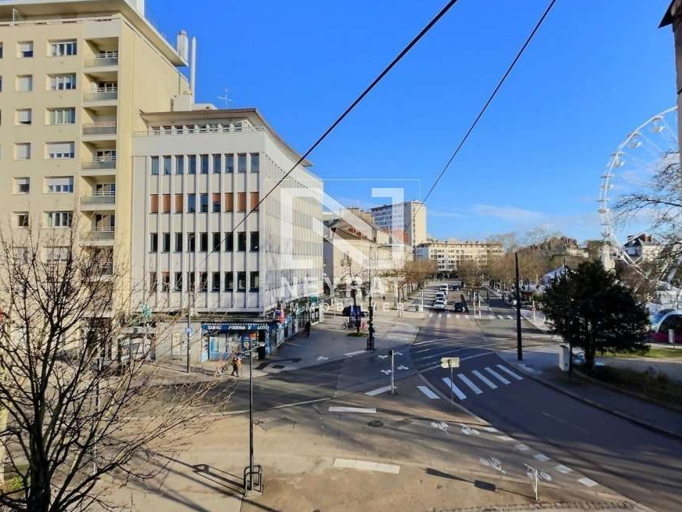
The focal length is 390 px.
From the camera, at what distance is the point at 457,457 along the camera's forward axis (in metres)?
10.6

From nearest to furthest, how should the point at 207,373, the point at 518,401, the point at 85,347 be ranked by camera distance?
the point at 85,347 → the point at 518,401 → the point at 207,373

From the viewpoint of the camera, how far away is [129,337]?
23.8 feet

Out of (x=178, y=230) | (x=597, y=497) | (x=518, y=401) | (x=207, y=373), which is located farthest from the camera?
(x=178, y=230)

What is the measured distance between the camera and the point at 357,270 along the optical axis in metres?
61.7

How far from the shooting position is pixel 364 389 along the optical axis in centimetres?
1739

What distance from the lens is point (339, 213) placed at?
63081mm

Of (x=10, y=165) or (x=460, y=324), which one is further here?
(x=460, y=324)

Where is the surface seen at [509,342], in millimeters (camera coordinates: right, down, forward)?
(11830, 6048, 27723)

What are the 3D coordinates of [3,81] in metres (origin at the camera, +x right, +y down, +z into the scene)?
(-21.59, -11.17, 25.09)

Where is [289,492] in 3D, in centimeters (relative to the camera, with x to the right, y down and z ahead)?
(-117, 537, 906)

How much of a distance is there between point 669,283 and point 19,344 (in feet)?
69.6

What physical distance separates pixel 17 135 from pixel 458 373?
30.1 meters

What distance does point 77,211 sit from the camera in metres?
9.79

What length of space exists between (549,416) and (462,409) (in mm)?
2929

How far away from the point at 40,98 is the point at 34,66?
6.98ft

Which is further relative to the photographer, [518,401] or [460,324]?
[460,324]

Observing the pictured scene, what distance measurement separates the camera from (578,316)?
17638 mm

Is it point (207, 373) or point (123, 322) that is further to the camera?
point (207, 373)

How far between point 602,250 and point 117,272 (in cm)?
3922

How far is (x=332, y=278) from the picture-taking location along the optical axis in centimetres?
5941

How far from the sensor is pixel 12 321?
241 inches

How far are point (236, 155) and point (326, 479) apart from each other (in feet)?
65.6
